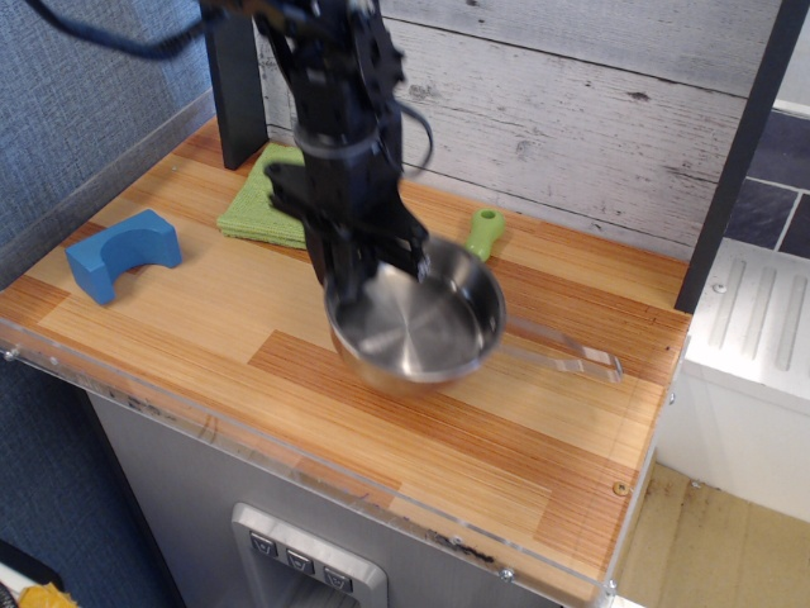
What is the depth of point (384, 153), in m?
0.379
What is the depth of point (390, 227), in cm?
37.8
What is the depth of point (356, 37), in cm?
30.6
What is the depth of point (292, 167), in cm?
41.0
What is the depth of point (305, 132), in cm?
35.4
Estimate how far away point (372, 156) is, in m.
0.371
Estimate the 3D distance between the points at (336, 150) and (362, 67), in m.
0.042
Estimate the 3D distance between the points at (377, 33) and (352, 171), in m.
0.066
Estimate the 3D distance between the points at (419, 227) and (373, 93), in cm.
7.2
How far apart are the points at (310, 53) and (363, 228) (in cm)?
8.7
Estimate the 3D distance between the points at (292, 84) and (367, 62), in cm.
3.8
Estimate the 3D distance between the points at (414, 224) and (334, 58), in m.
0.088
